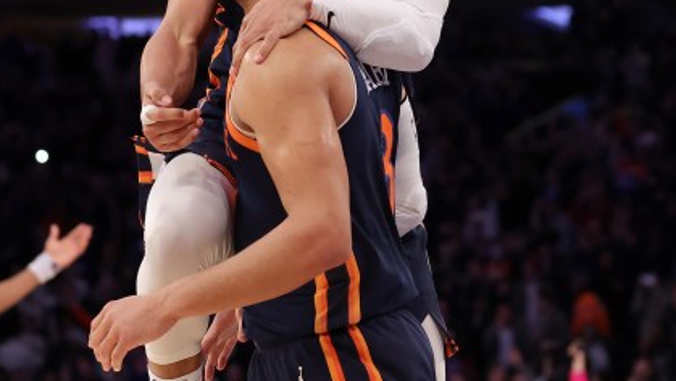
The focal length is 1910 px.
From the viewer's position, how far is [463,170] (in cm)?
2345

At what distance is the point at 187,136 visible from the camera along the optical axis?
486 cm

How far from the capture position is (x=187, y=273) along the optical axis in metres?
4.68

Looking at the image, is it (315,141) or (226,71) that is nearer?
(315,141)

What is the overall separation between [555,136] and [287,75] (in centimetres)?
1952

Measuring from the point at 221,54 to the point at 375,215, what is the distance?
873 millimetres

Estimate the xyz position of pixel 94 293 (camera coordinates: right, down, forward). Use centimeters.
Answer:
(-296, 124, 2343)

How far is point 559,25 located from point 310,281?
2416cm

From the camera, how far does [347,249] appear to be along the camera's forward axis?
14.1 feet

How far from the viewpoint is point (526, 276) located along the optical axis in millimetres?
21041

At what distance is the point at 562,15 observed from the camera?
28092 millimetres

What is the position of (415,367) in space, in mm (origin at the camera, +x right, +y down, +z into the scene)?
(188, 428, 4641)

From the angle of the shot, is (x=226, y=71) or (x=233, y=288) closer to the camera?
(x=233, y=288)

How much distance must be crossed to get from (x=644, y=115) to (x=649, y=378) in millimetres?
5474

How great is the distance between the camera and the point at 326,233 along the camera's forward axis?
4257 mm

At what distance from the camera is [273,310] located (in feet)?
15.3

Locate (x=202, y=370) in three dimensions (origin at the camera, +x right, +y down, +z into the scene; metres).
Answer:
(-0.37, 0.49, 5.19)

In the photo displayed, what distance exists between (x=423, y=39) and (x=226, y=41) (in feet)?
2.24

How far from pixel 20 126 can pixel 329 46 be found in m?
22.6

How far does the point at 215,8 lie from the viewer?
5.48 metres

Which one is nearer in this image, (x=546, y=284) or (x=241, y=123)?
(x=241, y=123)

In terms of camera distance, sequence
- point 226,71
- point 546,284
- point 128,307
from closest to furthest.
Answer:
point 128,307 → point 226,71 → point 546,284

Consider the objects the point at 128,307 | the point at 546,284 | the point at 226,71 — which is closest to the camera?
the point at 128,307
